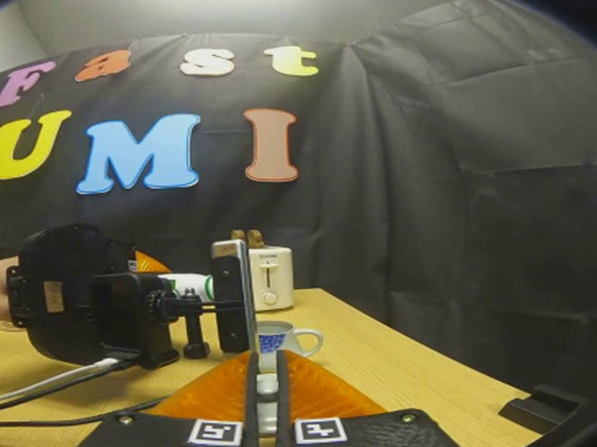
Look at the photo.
From the toaster at (272, 277) to the point at (226, 436) it is 0.494 meters.
As far as I can tell, the teapot lid at (266, 387) is 0.095 meters from the camera.
The segment joining the teapot lid at (266, 387) and the point at (274, 383) has a length of 0.004 meters.
Between the point at (274, 383) and the toaster at (272, 277), the greater distance from the camera belongs to the toaster at (272, 277).
